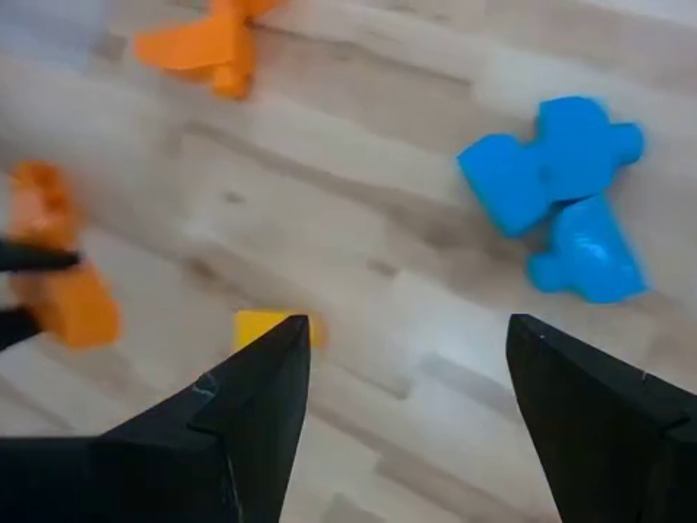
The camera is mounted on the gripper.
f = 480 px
<question>If this photo were flipped vertically, would the orange block near (66, 297) appear on the right or left side of the gripper?</question>
<answer>Left.</answer>
<question>Sweeping your gaze from the left side of the picture, which of the blue block near (588, 266) or the orange block near (66, 297) would you notice later?</question>
<answer>The blue block.</answer>
<question>To slide the blue block near (588, 266) away from the centre of the photo, which side of it should I push, left or right?</question>
<answer>Left.</answer>
